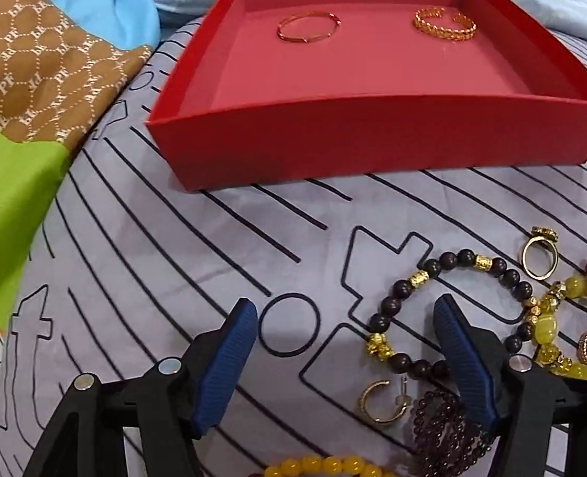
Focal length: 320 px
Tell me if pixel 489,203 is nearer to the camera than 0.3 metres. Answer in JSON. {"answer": true}
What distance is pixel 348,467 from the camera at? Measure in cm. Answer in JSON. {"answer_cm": 9.1}
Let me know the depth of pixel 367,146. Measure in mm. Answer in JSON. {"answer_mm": 134}
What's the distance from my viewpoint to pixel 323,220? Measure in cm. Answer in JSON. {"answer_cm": 14.4}
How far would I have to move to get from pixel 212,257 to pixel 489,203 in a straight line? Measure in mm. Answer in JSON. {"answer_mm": 134}
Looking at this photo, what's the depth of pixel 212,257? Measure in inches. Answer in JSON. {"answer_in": 5.6}
